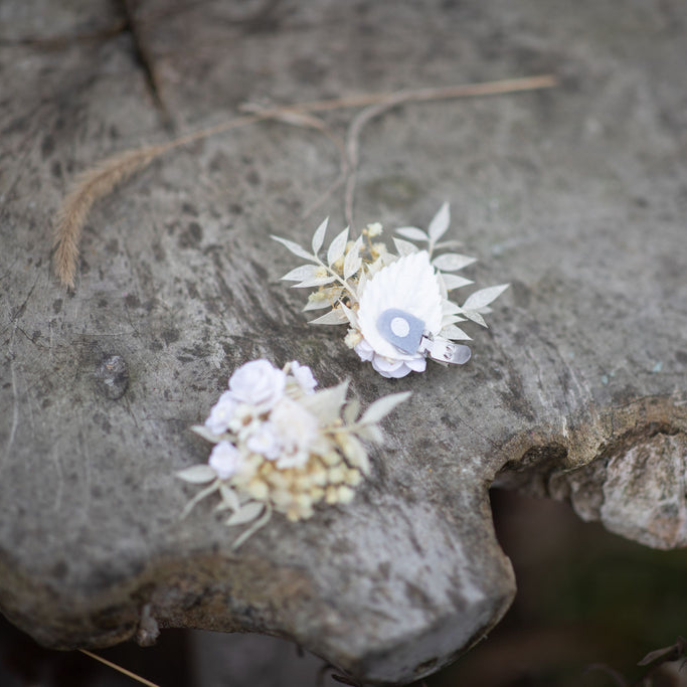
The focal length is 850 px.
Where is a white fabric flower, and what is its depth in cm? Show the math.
Pixel: (397, 314)
Edges: (382, 375), (418, 250)
Size in pixels = √((418 - 382)² + (375 - 250)²) = 130 px
Physical size ≈ 4.3 cm
Distance from the camera = focal length × physical size / size in pixels = 850 × 4.3 / 130 = 28.1 cm
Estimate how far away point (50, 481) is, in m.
0.251
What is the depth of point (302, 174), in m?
0.338
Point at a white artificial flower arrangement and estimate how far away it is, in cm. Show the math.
Pixel: (392, 294)
Edges: (275, 238), (485, 325)
Size in pixels = √((485 - 275)² + (325 - 238)²) = 227 px
Physical size ≈ 7.6 cm
Distance from the camera = focal length × physical size / size in pixels = 850 × 7.6 / 227 = 28.5 cm
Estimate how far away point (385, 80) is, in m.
0.370
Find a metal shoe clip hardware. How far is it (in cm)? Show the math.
Pixel: (418, 338)
Edges: (377, 318), (467, 360)
Size in pixels = √((467 - 377)² + (360 - 318)²) = 99 px
Physical size ≈ 3.2 cm
Distance from the camera = focal length × physical size / size in pixels = 850 × 3.2 / 99 = 27.5 cm
